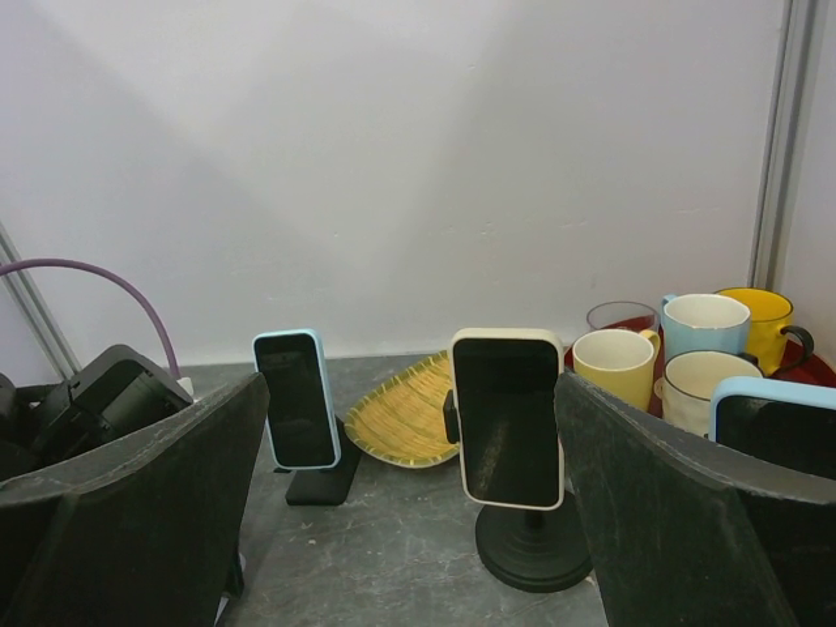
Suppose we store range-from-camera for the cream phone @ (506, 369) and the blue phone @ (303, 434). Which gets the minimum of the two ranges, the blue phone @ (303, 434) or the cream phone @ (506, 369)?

the cream phone

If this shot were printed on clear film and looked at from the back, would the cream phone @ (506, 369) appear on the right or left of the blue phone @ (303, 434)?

left

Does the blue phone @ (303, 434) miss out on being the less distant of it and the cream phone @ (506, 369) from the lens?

yes

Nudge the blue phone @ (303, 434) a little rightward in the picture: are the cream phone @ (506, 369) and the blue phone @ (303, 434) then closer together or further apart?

closer together

